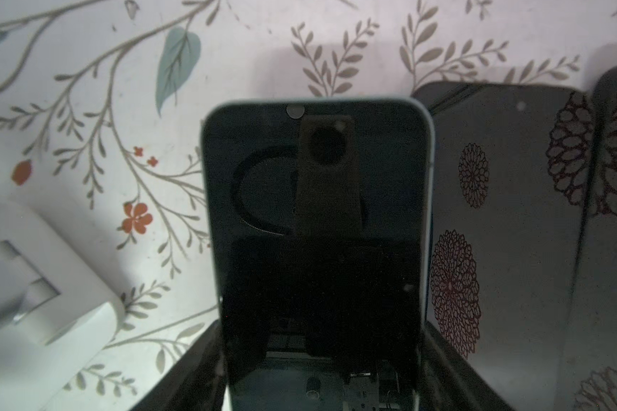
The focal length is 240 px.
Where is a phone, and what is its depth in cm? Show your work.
Pixel: (352, 332)
Edges: (213, 258), (427, 258)
Apparent size = 427 - 213 = 214 px
Actual size: about 7.6 cm
Distance from the camera = focal length * actual size / apparent size = 240 * 7.6 / 214 = 8.5 cm
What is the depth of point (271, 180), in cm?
8.1
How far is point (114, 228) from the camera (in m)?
0.099
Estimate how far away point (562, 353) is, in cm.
10.2
